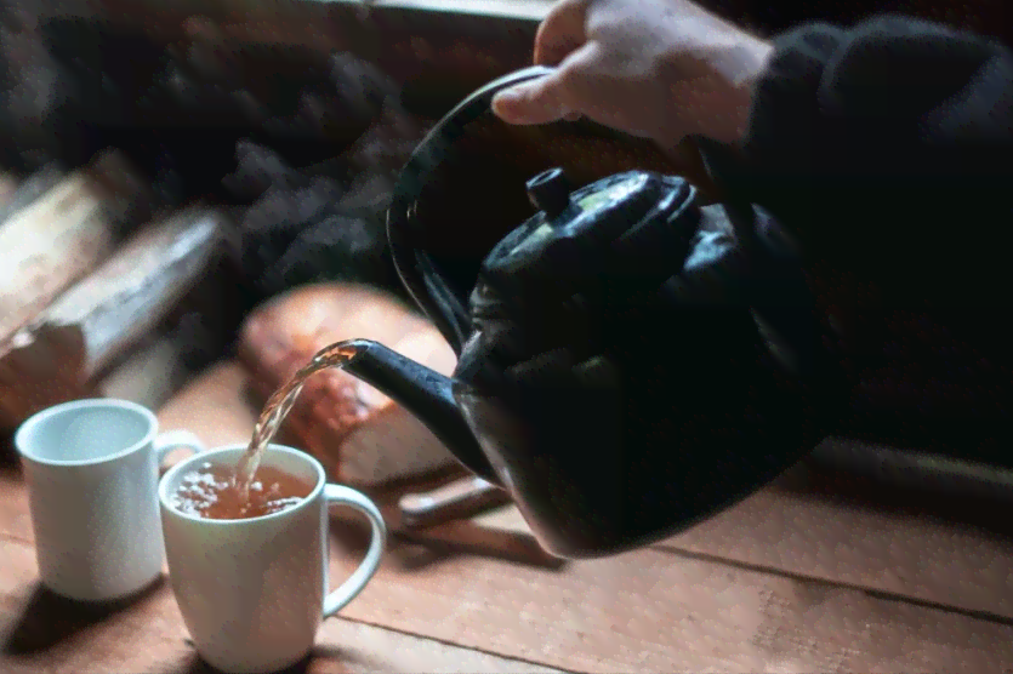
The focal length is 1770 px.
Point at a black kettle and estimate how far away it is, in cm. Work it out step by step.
Location: (613, 349)
Edge pixels: (396, 267), (829, 432)
Size in pixels = √((829 - 396)² + (432 - 267)²) = 463 px
Real size ≈ 21.1 cm
Distance from the camera = focal length · real size / size in pixels = 1770 · 21.1 / 463 = 80.7 cm
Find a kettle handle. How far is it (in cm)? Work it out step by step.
Location: (407, 203)
Edge pixels: (422, 310), (479, 87)
Size in pixels = √((479 - 422)² + (310 - 87)²) = 230 px
Real size ≈ 11.5 cm
Distance from the camera = focal length · real size / size in pixels = 1770 · 11.5 / 230 = 88.5 cm
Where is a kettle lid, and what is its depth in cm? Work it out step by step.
Location: (599, 230)
Edge pixels: (487, 256), (699, 215)
Size in pixels = √((699 - 487)² + (256 - 215)²) = 216 px
Real size ≈ 9.9 cm
Distance from the camera = focal length · real size / size in pixels = 1770 · 9.9 / 216 = 81.1 cm
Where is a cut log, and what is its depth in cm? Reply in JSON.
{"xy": [17, 269], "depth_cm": 137.6}
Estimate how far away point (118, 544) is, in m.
1.125
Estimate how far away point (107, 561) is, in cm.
112.5
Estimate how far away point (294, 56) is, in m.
1.490
